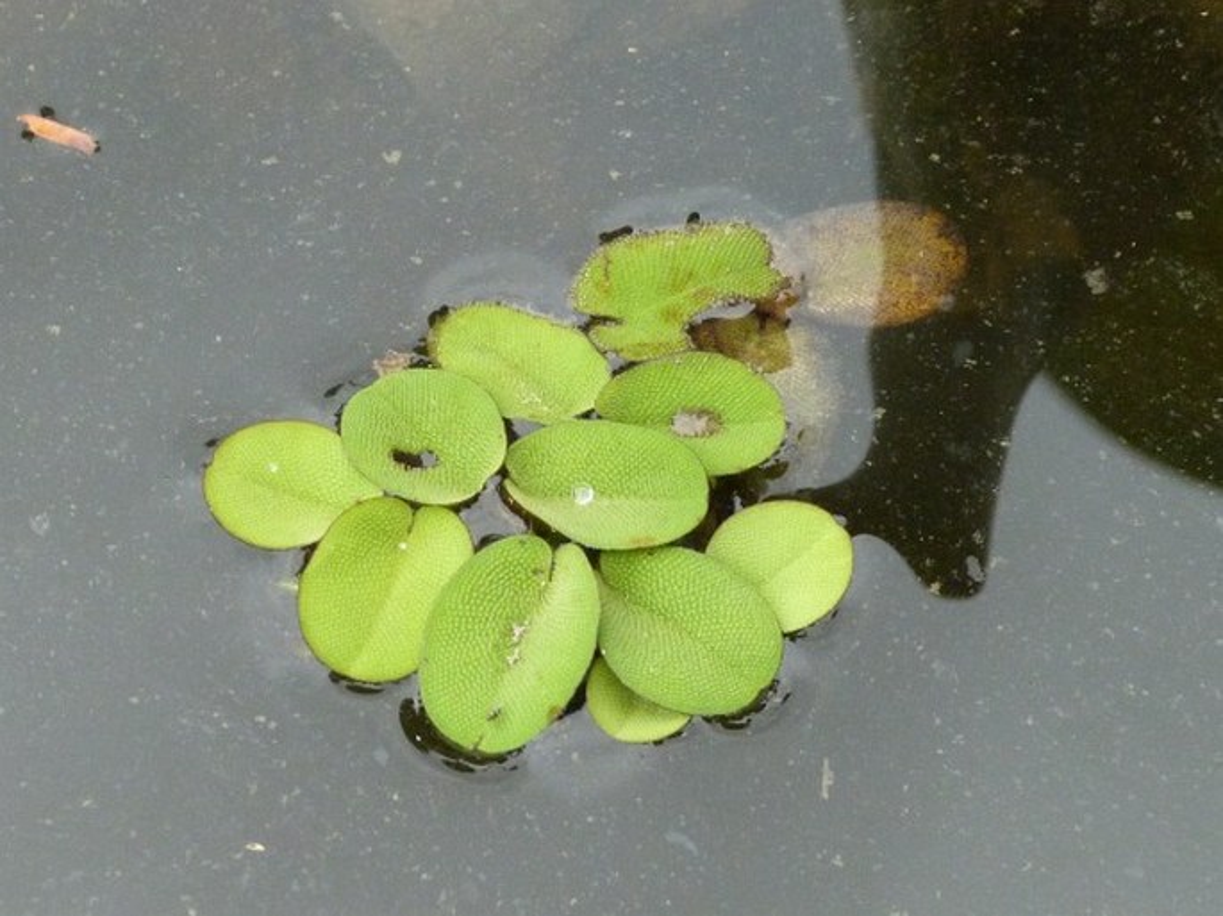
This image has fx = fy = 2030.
| the brown submerged object @ (873, 261) real width | 10 mm |
| est. length of the brown submerged object @ (873, 261) | 15 mm |
| estimated depth of the small floating debris @ (56, 131) | 160 mm |
| the floating aquatic plant @ (568, 491) depth | 148 mm |
